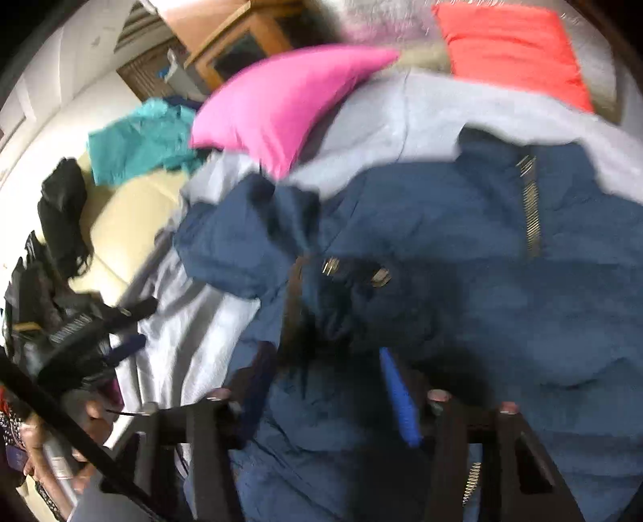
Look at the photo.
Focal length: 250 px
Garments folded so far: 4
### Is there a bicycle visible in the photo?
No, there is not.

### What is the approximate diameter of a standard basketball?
A standard basketball is approximately 24 centimetres in diameter.

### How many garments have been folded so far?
So far, 4 garments have been folded.

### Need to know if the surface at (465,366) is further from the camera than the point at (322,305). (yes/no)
No

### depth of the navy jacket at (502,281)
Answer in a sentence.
It's about 5.7 inches away.

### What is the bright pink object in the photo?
A pink cushion.

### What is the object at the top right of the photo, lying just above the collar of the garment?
Cushion.

